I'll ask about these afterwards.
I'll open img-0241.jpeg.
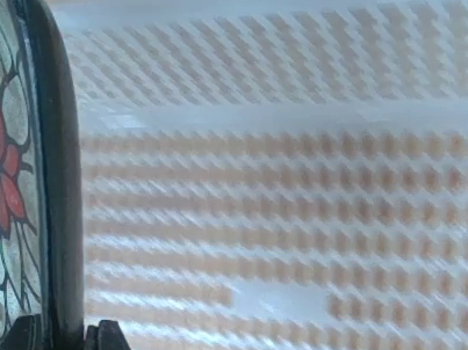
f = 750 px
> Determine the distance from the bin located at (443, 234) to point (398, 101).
0.07 m.
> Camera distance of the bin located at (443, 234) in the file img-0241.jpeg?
0.37 m.
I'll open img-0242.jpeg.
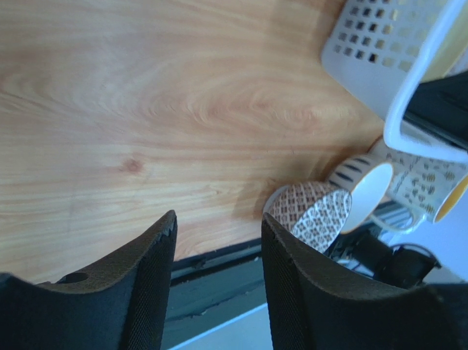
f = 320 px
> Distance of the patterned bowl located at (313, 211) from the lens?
0.32 m.
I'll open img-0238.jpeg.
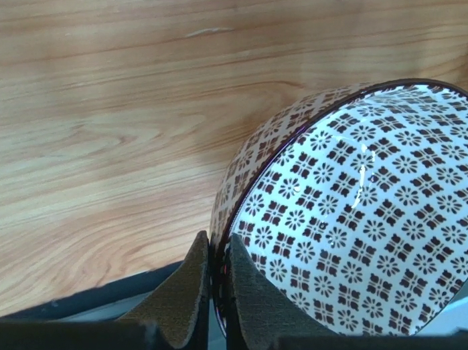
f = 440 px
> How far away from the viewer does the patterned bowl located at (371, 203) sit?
0.18 m.
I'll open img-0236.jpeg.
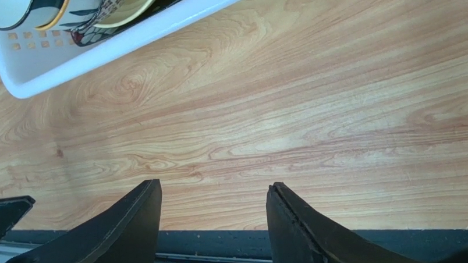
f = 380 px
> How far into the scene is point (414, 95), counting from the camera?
0.25 m.
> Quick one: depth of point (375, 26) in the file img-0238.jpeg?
0.19 m.
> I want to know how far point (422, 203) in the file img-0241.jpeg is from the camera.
0.38 m.
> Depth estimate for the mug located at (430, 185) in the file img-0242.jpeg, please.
0.41 m.
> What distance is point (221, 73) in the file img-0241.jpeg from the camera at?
0.37 m.
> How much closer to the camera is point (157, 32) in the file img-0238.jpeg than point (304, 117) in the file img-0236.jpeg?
0.14 m.
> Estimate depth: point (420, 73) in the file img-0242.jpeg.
0.20 m.
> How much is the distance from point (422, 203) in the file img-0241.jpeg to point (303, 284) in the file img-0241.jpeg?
0.07 m.
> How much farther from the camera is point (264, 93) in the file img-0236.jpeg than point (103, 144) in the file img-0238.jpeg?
0.14 m.
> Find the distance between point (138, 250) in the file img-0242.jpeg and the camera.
0.10 m.
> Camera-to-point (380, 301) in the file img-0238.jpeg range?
0.18 m.
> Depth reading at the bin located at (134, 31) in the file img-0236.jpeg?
0.23 m.
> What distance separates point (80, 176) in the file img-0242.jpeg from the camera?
0.21 m.
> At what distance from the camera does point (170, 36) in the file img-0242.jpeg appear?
0.20 m.
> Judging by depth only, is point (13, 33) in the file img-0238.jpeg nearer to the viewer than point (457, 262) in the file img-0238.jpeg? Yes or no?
Yes.
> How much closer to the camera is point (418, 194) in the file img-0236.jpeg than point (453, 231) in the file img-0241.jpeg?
0.12 m.
